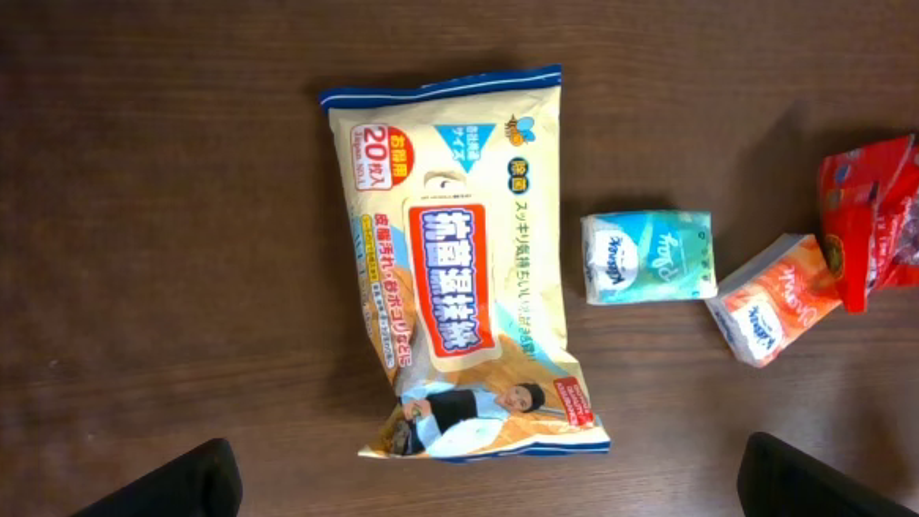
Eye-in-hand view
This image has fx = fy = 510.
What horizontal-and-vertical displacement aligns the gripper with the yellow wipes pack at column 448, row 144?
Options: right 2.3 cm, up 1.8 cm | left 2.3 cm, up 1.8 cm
left 2.3 cm, up 1.8 cm
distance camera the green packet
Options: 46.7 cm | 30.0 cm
30.0 cm
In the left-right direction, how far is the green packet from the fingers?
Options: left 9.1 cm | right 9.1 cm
right 9.1 cm
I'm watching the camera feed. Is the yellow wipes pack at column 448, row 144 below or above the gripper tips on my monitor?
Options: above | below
above
